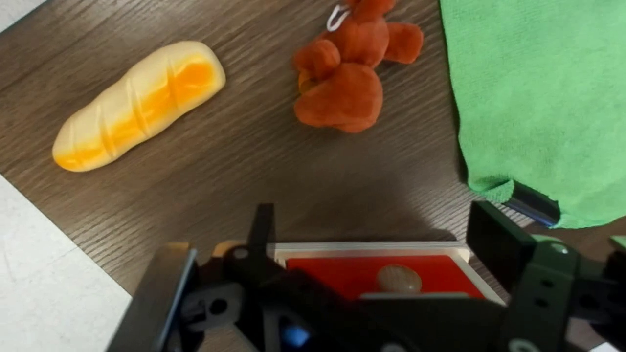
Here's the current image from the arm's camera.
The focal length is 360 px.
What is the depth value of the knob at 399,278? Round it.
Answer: 20 cm
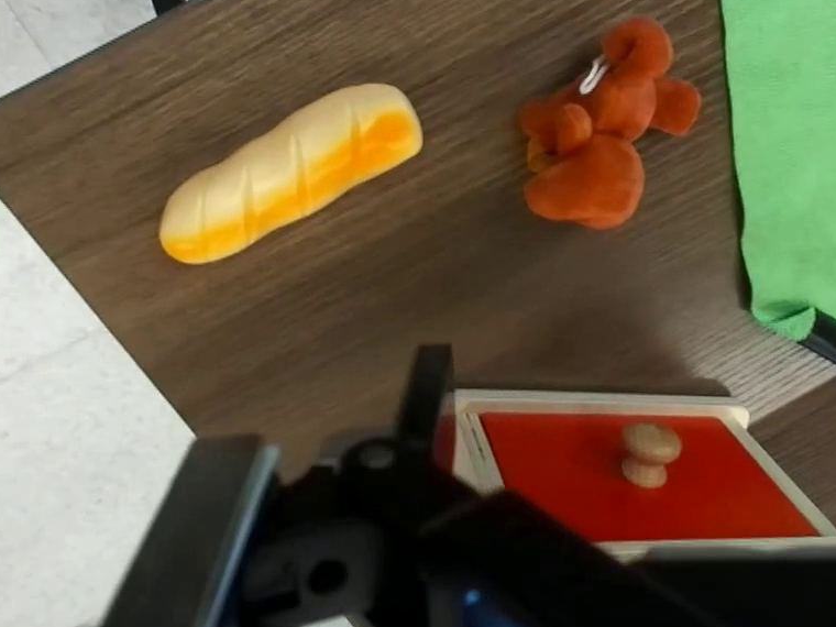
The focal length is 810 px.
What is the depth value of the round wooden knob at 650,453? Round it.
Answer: 31 cm
